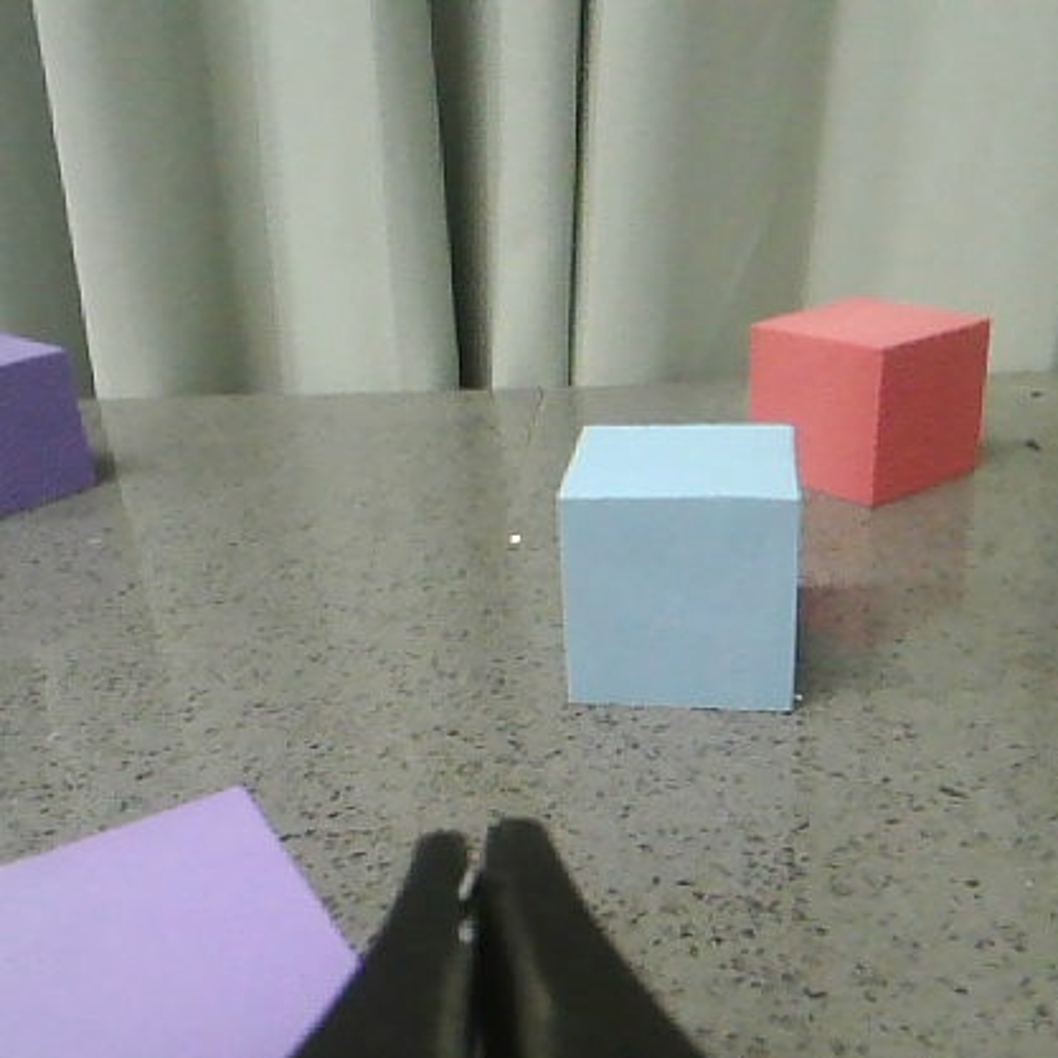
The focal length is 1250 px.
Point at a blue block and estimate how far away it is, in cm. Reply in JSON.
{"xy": [681, 518], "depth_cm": 31.5}
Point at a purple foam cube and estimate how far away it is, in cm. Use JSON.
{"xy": [67, 1013], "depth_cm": 16.1}
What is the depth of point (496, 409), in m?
0.600
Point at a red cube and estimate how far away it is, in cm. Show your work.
Pixel: (874, 379)
Edges: (752, 400), (980, 400)
Span in the image = 980 − 752 = 228 px
True span ≈ 8.2 cm
Distance = focal length × true span / span in the image = 1250 × 8.2 / 228 = 45.0 cm
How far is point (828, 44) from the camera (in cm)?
57.0
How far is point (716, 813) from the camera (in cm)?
29.1
